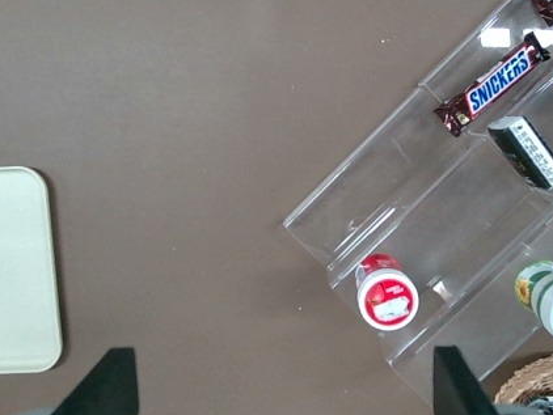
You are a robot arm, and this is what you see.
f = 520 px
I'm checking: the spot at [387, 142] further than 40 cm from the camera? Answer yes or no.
Yes.
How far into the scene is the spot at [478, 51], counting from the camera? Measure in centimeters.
Approx. 57.5 cm.
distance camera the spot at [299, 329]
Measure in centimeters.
Approx. 64.7 cm.
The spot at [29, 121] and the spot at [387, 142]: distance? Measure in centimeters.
Approx. 42.2 cm.
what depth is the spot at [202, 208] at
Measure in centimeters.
Approx. 63.6 cm.
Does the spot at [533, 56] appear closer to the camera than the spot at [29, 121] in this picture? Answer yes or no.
Yes.
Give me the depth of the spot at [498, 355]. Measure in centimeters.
Approx. 54.2 cm.
